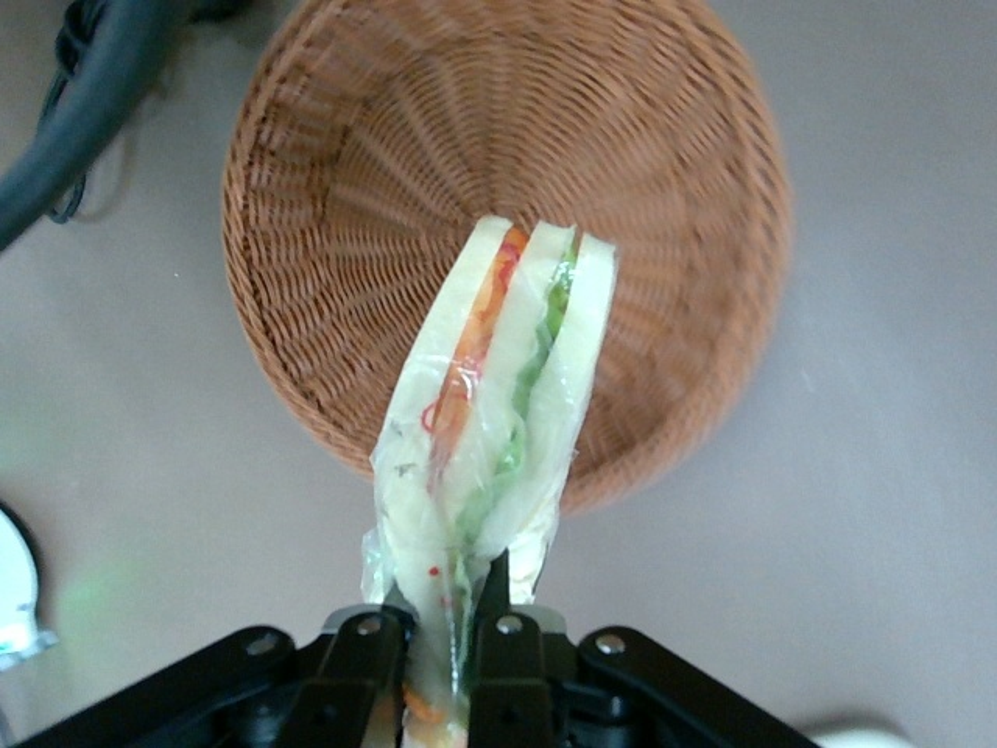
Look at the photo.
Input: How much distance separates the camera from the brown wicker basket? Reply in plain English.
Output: It's 0.347 m away.
